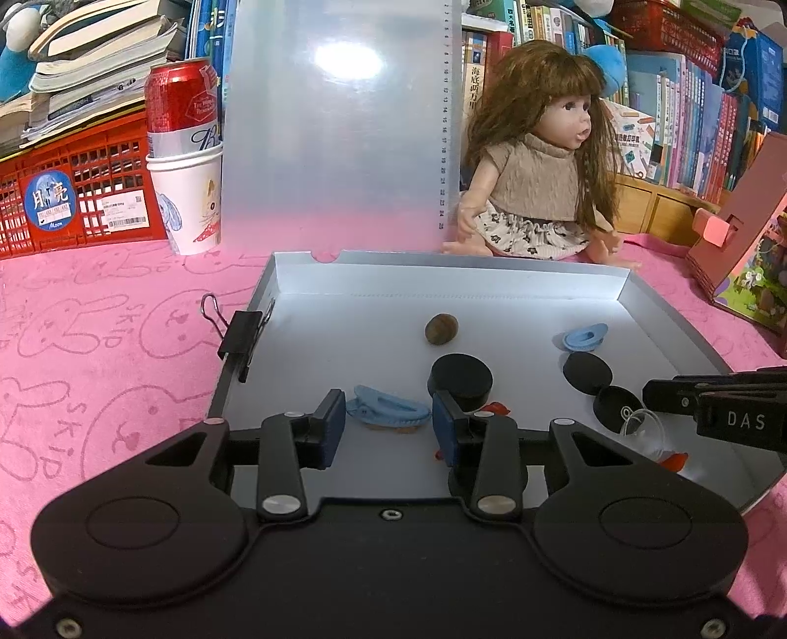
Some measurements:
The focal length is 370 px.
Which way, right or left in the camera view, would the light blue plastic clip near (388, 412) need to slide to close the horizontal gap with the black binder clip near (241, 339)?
left

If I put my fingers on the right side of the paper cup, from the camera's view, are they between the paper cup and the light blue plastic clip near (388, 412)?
yes

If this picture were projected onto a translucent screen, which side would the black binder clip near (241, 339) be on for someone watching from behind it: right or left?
right

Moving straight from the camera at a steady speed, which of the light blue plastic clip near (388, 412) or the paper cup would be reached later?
the paper cup

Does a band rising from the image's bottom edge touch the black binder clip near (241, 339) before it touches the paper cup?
yes

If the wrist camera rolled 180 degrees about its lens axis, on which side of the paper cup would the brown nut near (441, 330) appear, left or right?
left

